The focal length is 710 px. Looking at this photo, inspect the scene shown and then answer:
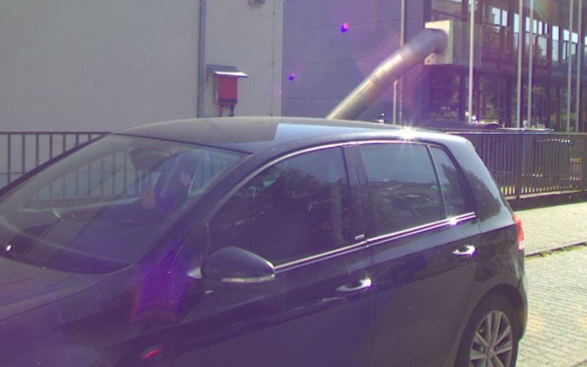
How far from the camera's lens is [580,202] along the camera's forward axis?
507 inches

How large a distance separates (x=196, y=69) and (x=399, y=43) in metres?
12.5

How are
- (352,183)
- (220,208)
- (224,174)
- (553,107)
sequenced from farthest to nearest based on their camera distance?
(553,107)
(220,208)
(352,183)
(224,174)

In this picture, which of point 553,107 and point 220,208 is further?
point 553,107

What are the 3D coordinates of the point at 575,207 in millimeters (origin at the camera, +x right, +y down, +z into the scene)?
(4589, 338, 12173)

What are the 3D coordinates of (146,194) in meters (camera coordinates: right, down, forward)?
(-0.69, 0.05, 3.29)

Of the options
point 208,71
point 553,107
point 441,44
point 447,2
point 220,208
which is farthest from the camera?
point 553,107

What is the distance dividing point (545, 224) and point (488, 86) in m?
17.9

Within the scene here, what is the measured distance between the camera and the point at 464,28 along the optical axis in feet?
76.3

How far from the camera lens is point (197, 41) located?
13.3m

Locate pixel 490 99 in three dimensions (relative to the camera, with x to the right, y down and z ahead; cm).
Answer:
(828, -346, 3072)

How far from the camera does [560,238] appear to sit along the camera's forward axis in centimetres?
918

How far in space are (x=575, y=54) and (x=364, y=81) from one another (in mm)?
10489

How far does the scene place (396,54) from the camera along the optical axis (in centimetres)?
2253

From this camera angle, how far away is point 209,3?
13411mm

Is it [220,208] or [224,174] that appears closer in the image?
[224,174]

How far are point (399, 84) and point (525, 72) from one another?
24.6 ft

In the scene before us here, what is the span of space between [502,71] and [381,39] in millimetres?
6034

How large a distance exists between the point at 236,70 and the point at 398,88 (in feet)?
37.9

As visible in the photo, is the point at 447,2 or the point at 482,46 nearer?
the point at 482,46

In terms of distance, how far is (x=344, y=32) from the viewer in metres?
25.9

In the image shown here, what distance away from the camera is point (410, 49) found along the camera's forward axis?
22.4m

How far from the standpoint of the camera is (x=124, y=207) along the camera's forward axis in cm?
391
